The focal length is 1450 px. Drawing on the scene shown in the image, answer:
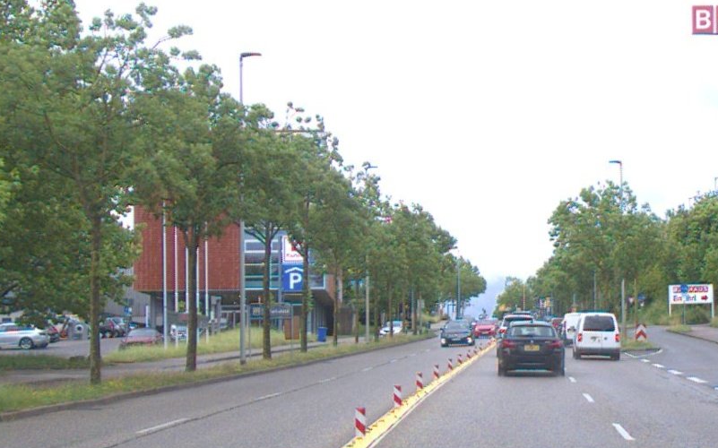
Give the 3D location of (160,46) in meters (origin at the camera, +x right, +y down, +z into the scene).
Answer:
(-4.64, -3.97, 35.09)

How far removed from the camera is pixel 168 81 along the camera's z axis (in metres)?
35.6

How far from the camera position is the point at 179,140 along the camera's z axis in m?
34.2

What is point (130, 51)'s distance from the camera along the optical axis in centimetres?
3319

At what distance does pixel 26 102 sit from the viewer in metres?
31.9

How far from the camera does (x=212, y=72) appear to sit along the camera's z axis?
143 feet

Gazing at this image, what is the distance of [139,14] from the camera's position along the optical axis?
3593 cm

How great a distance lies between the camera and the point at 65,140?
105 feet

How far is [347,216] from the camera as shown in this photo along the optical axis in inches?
2513

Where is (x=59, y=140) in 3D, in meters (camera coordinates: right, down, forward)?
(-6.39, -1.69, 32.15)

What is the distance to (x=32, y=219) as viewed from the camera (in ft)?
146

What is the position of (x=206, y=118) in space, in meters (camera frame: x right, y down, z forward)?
(-4.14, -2.74, 40.70)
